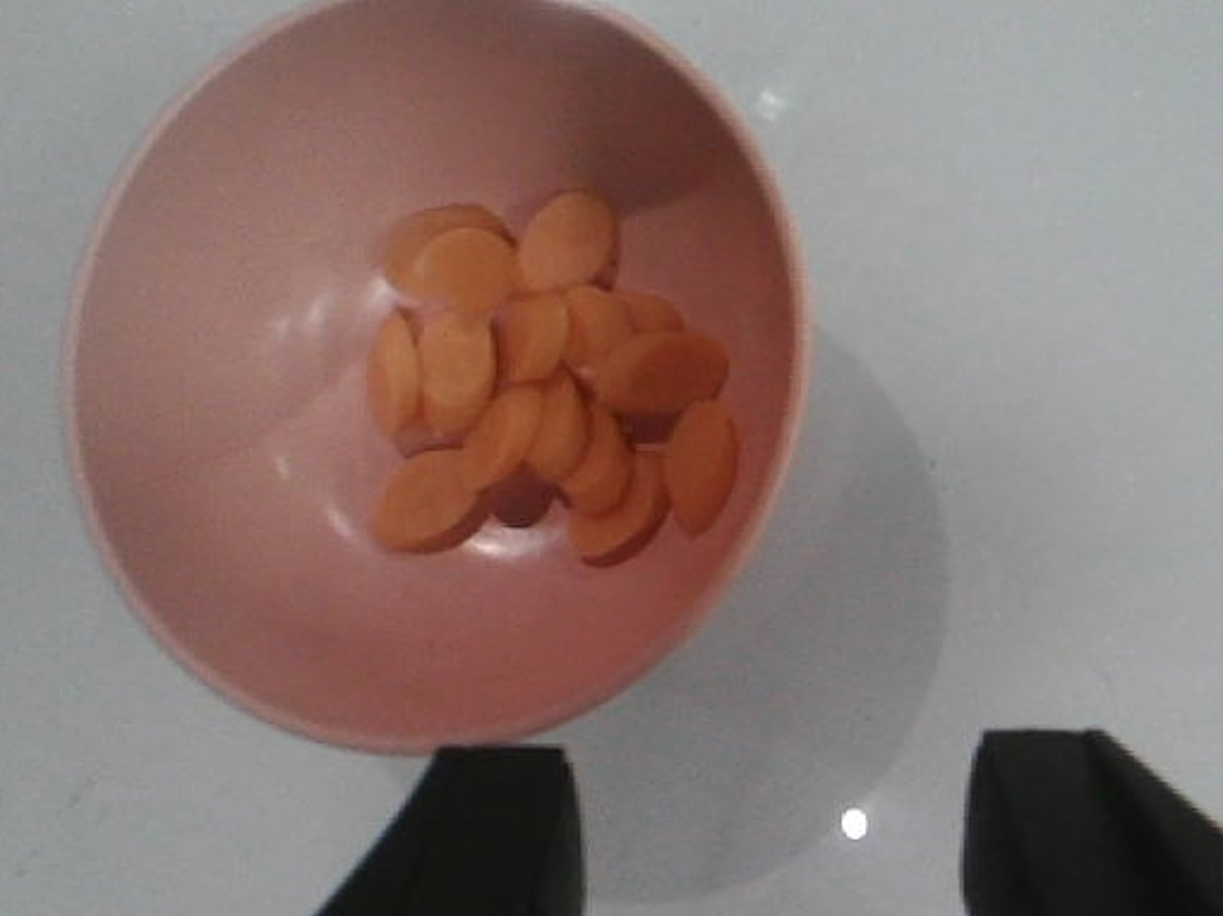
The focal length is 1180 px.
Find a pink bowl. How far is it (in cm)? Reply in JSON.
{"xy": [231, 459], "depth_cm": 24.5}
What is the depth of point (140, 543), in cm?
21.9
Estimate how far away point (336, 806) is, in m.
0.26
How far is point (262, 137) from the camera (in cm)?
23.3
